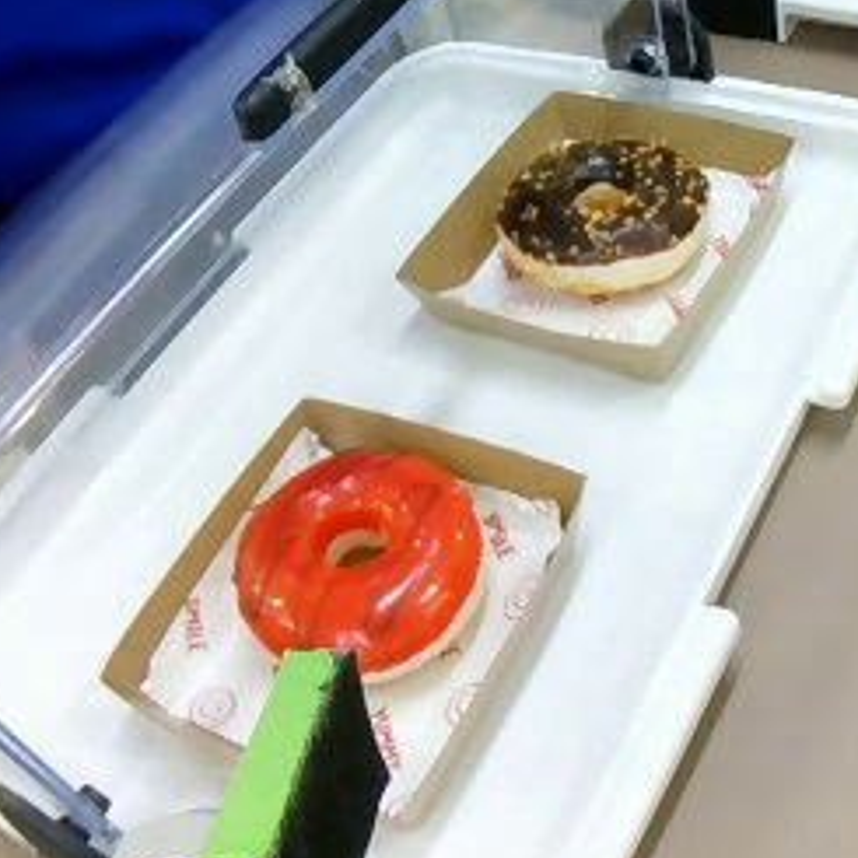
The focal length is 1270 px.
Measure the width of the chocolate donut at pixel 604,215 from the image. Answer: Somewhere near 92 mm.
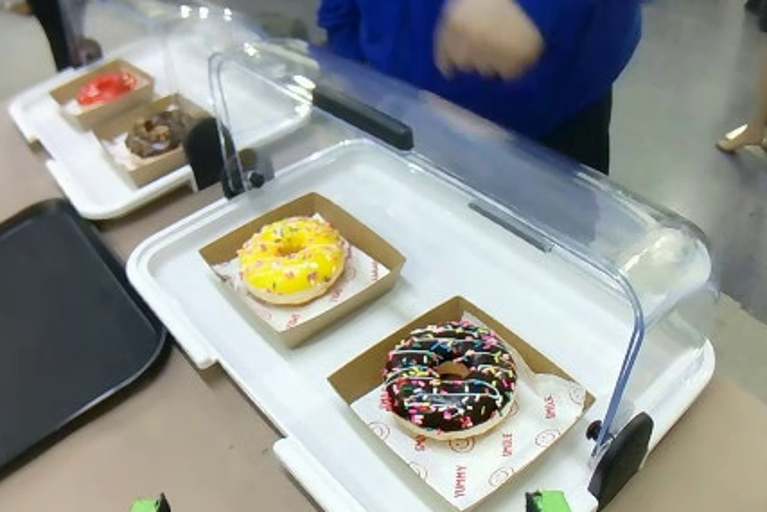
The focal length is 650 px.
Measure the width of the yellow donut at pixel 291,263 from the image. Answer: Somewhere near 91 mm.
